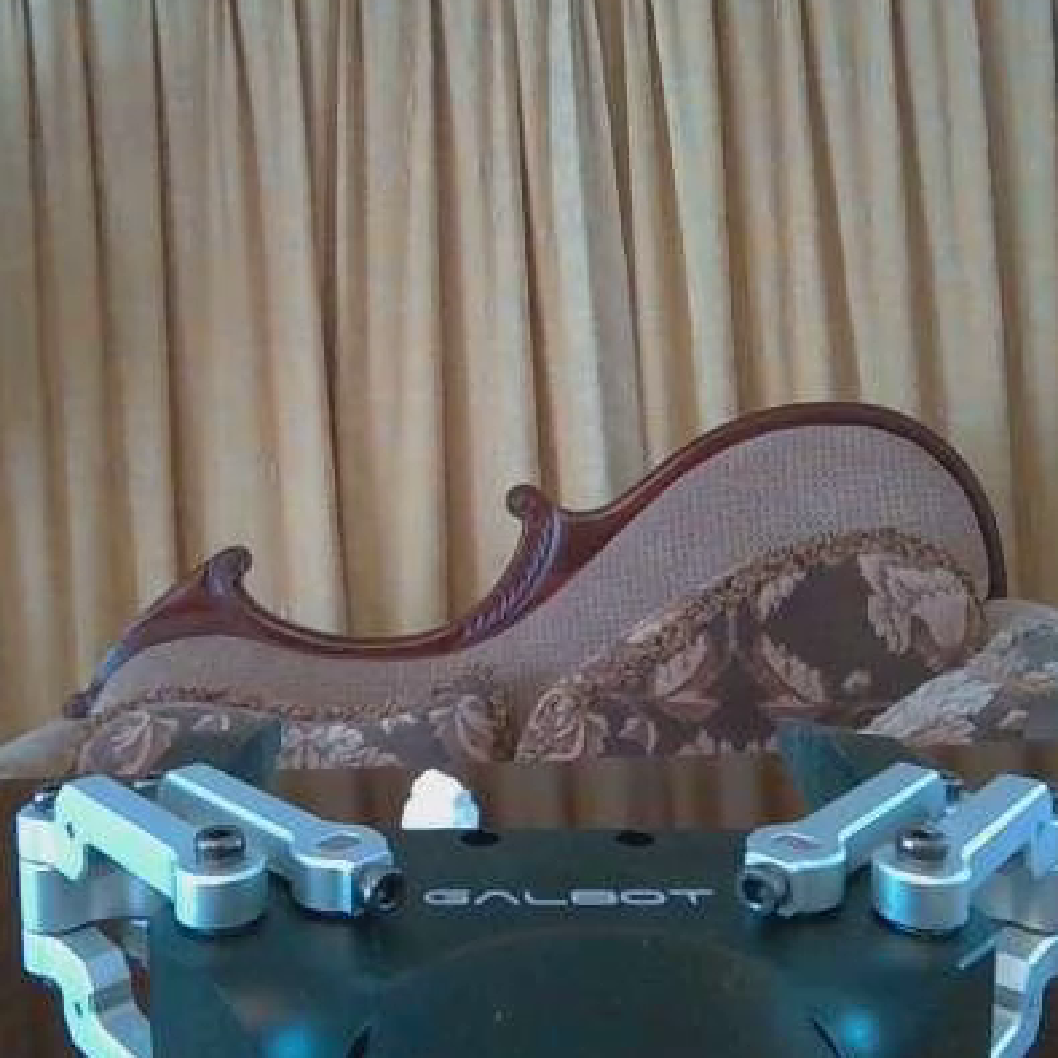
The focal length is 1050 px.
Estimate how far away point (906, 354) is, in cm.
233.1
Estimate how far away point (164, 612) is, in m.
1.95
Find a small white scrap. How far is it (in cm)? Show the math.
Location: (435, 804)
Opposite edges: (408, 799), (475, 799)
Size in pixels = 475 - 408 = 67 px
Real size: about 3.6 cm
Distance from the camera = focal length * real size / size in pixels = 1050 * 3.6 / 67 = 56.4 cm
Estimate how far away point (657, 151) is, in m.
2.38
